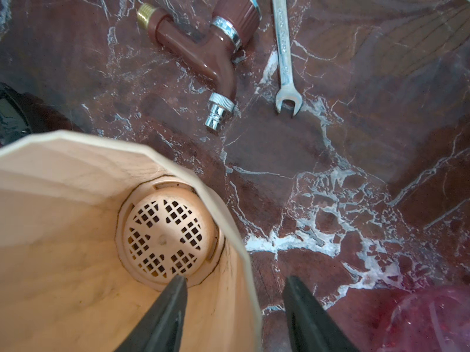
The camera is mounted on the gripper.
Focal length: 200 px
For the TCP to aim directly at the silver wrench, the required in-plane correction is 1.9 inches right and 2.6 inches up.
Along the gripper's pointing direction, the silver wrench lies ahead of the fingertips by 5.4 inches.
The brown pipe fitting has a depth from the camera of 6.3 inches.
